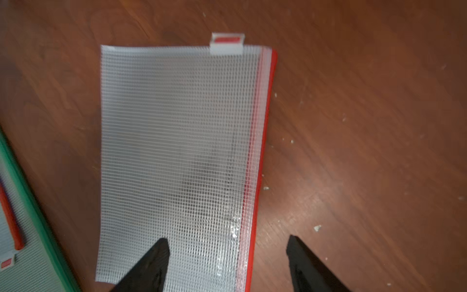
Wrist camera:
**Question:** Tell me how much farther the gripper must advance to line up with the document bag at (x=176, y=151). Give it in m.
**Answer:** 0.091 m forward.

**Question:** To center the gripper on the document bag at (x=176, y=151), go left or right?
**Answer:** Pretty sure it's left.

